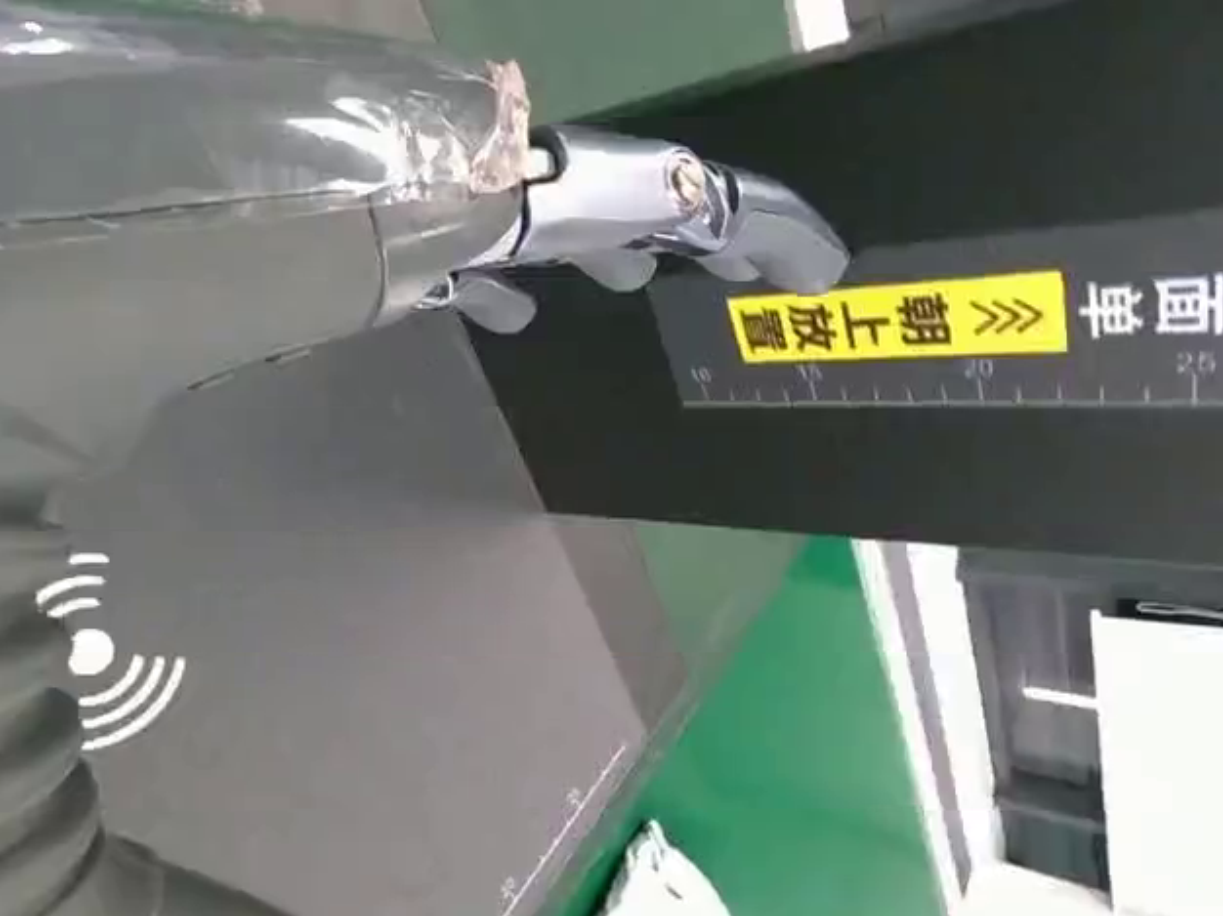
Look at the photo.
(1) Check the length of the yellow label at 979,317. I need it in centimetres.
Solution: 9.2 centimetres
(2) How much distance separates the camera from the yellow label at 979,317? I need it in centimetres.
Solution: 21.5 centimetres
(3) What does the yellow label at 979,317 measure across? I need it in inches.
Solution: 0.8 inches
